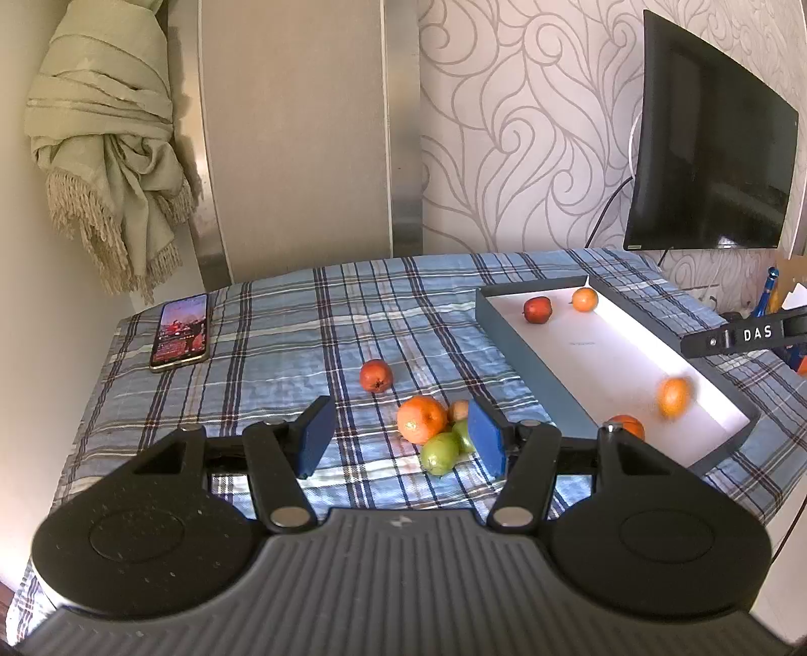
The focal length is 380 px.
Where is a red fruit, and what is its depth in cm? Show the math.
Location: (376, 375)
Endpoints: (373, 359), (378, 393)
Size in the image = sqrt((378 - 373)^2 + (393 - 359)^2) = 34 px
Physical size ≈ 3.1 cm
Depth = focal length * physical size / size in the image = 380 * 3.1 / 34 = 34.6 cm
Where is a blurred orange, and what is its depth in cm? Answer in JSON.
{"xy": [674, 396], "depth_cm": 27.5}
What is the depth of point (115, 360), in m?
0.392
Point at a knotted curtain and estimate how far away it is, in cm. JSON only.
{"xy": [101, 142], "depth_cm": 33.4}
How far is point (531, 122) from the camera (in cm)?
61.8
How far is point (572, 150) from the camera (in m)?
0.659
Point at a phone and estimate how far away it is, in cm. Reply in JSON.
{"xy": [180, 331], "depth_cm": 42.7}
